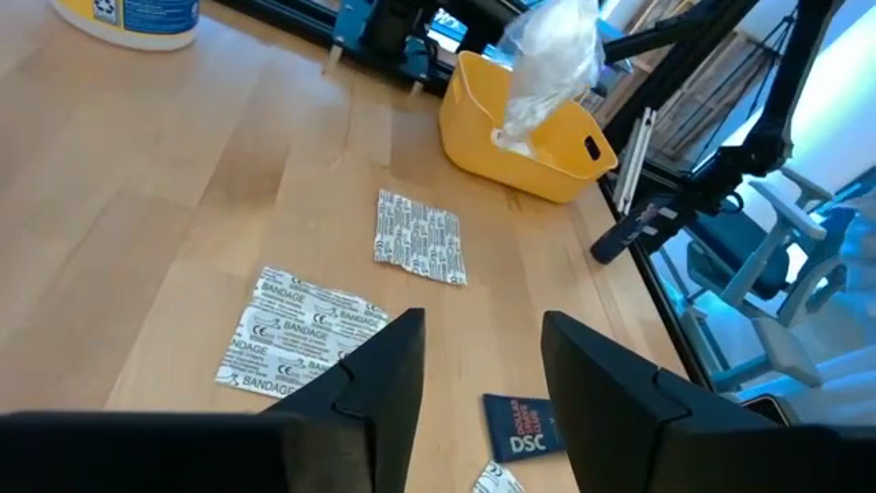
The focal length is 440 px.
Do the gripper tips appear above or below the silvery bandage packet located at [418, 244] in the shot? below
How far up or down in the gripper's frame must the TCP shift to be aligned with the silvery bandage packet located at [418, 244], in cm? 7 down
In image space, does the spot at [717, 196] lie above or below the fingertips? above
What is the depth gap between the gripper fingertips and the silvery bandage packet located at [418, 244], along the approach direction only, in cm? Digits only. 27
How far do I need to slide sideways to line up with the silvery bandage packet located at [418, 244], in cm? 3 to the left
